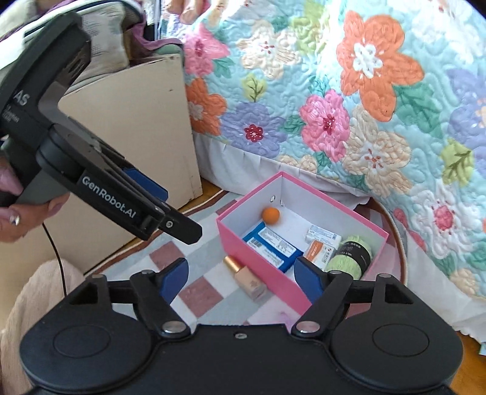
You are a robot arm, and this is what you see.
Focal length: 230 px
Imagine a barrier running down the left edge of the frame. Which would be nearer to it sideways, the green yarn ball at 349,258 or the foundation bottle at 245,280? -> the foundation bottle
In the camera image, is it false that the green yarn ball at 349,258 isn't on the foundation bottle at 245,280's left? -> no
